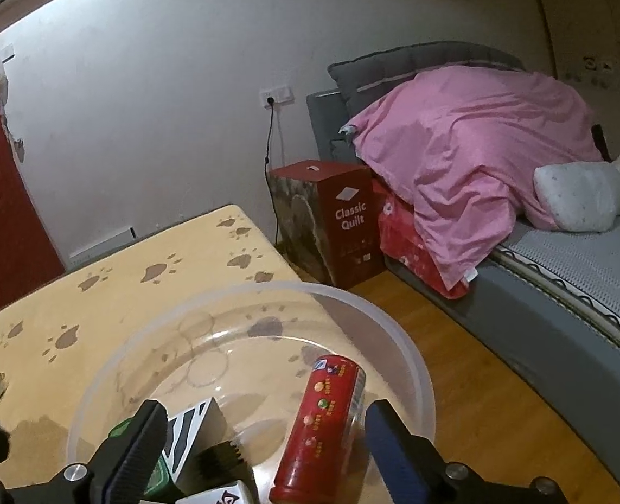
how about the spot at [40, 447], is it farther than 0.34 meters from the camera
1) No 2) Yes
1
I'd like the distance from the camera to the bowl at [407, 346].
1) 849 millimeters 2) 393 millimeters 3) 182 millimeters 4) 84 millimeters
3
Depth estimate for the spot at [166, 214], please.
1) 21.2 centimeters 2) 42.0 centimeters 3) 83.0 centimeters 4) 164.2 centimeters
4
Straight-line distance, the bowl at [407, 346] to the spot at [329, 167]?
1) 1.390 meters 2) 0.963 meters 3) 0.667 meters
1
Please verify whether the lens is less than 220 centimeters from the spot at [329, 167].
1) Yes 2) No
1
